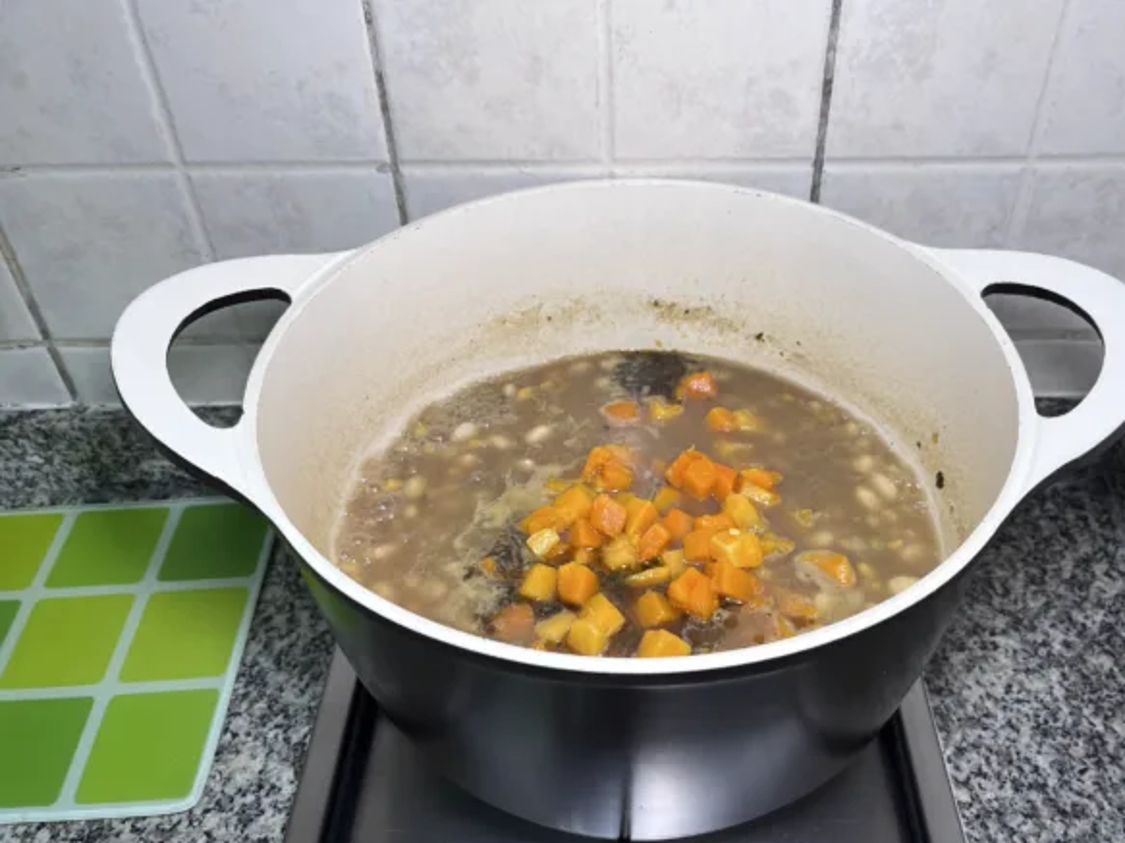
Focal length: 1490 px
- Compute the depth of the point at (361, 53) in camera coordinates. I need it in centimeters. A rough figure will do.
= 59
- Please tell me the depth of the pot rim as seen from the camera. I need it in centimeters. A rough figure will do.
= 43
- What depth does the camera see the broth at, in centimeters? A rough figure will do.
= 59
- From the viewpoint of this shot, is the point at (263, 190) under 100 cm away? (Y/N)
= Y
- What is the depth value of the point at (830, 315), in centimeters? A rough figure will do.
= 64
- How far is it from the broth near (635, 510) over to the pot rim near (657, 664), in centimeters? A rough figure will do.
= 16
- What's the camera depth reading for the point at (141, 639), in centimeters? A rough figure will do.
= 63
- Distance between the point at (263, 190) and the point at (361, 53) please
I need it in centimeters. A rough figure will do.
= 8
